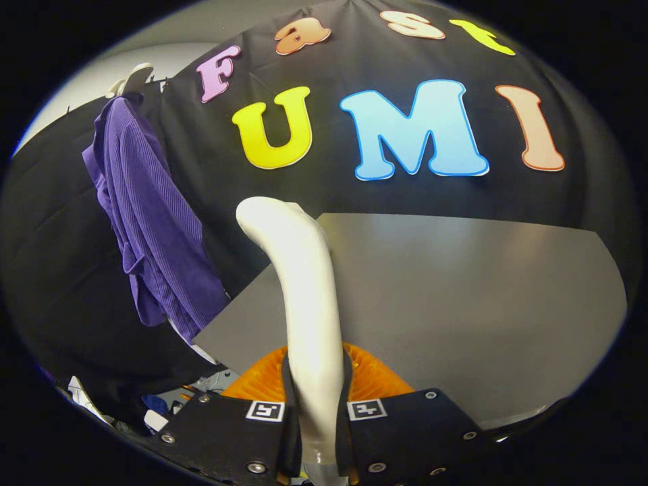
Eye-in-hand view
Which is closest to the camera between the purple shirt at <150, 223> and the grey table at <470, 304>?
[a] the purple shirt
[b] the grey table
b
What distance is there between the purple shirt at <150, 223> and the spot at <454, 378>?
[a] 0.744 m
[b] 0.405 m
b
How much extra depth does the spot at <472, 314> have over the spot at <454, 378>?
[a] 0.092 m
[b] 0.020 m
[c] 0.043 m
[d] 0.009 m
c
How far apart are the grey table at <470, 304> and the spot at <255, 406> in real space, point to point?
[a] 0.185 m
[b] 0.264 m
a
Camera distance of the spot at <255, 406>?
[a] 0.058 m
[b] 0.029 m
a
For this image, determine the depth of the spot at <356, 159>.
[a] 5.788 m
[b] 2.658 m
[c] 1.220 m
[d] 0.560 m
d
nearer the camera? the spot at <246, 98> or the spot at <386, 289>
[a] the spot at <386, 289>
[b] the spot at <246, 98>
a
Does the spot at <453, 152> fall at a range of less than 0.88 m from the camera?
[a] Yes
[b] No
a
